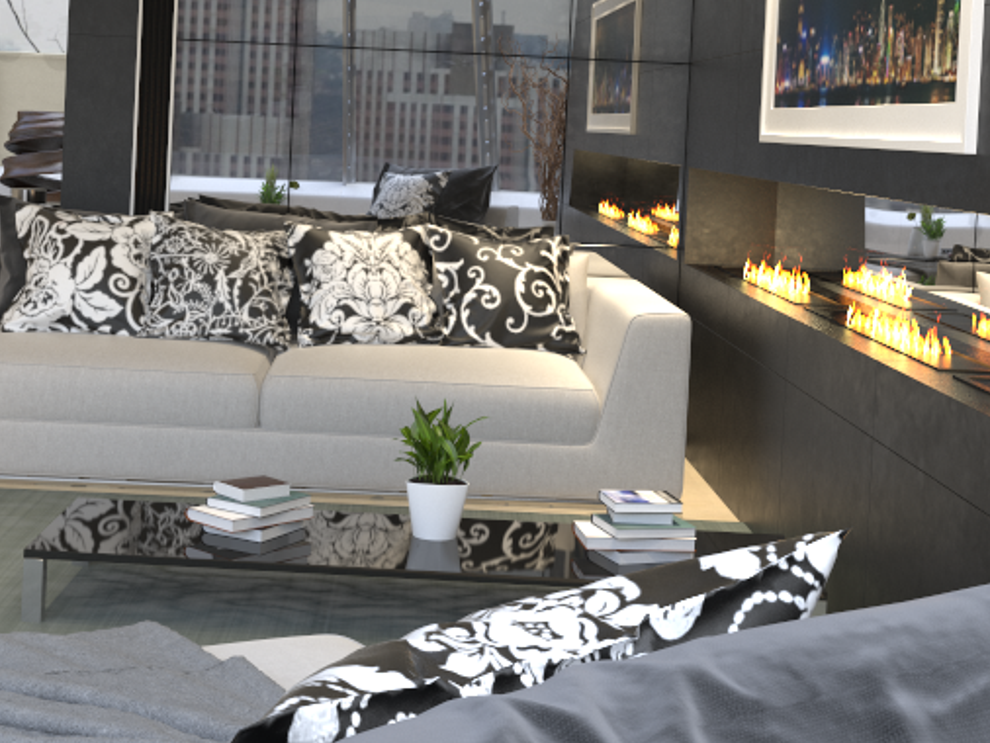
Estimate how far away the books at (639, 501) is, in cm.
454.0
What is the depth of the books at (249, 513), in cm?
458.7
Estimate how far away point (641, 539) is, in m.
4.471
